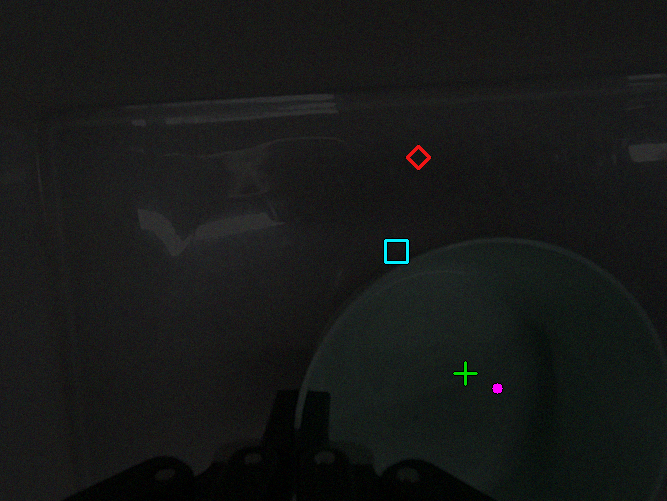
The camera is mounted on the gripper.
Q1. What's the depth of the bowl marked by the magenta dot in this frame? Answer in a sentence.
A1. The camera sees the bowl marked by the magenta dot at a depth of 20.1 cm.

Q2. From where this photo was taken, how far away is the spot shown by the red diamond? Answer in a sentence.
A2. The distance between the lens and the spot shown by the red diamond is 19.1 cm.

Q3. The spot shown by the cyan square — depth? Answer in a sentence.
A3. Looking through the camera, the spot shown by the cyan square is about 19.5 cm away.

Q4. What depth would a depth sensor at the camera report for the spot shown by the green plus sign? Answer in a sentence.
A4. The spot shown by the green plus sign lies at roughly 20.0 cm from the camera.

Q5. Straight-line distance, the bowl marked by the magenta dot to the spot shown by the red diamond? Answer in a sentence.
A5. A straight line from the bowl marked by the magenta dot to the spot shown by the red diamond would be 9.7 cm long.

